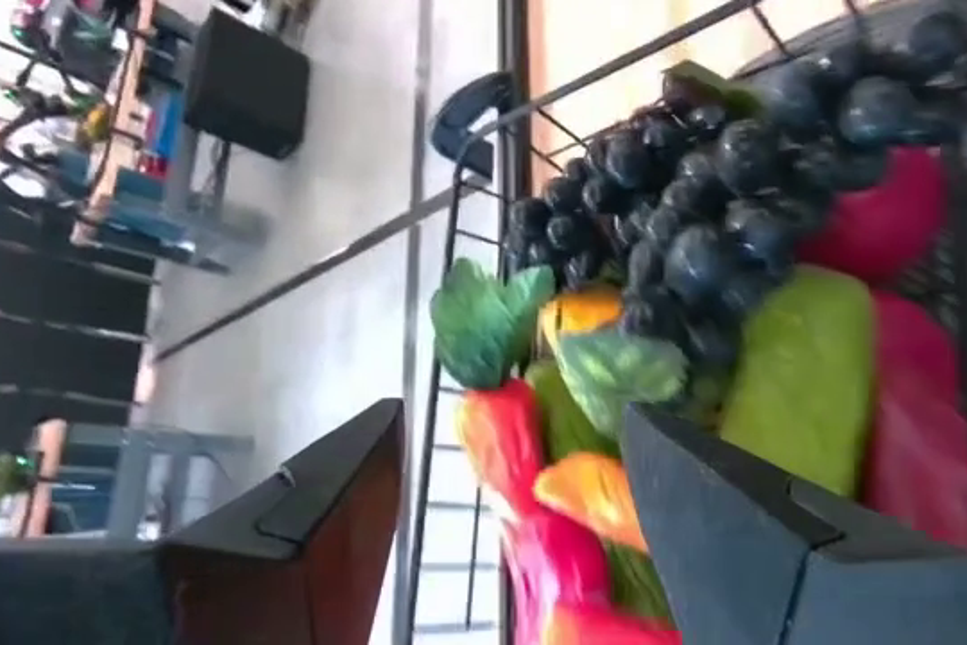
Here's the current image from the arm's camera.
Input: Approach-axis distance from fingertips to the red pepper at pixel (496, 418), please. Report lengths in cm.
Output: 14
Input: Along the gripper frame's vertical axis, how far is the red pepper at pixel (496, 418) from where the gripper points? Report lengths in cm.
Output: 7 down
